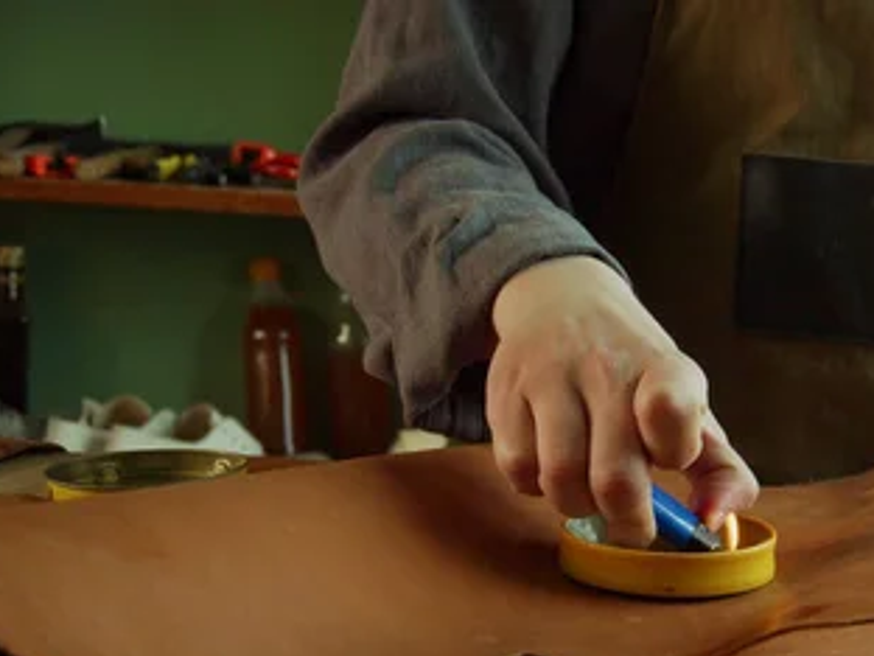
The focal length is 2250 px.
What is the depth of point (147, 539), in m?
0.83
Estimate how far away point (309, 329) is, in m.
2.43
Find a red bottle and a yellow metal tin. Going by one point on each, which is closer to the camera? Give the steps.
Red bottle: at (273, 365), depth ~ 236.6 cm
Yellow metal tin: at (670, 564), depth ~ 94.3 cm
Comparison: 94.3 < 236.6
Closer to the camera: yellow metal tin
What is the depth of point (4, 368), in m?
2.31
